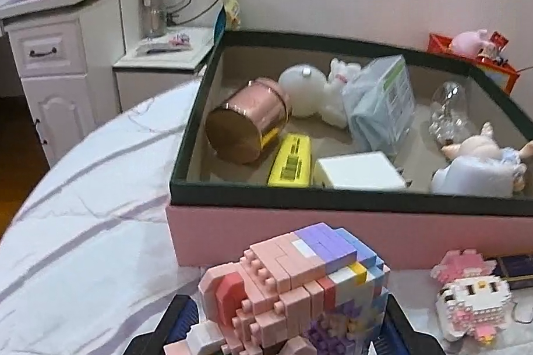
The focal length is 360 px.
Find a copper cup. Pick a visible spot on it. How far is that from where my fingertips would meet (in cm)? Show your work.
Where the fingertips would meet: at (280, 303), depth ≈ 13.1 cm
Copper cup: at (251, 119), depth ≈ 22.4 cm
Forward = object depth − fingertip depth = 22.4 − 13.1 = 9.3 cm
Right of the fingertips ≈ -1.8 cm
Down from the fingertips ≈ -9.2 cm
Straight-line distance = √(forward² + right² + down²) = √(9.3² + (-1.8)² + (-9.2)²) = 13.2 cm
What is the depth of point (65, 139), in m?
1.069
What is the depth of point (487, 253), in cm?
19.6
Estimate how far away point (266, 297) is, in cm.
8.0
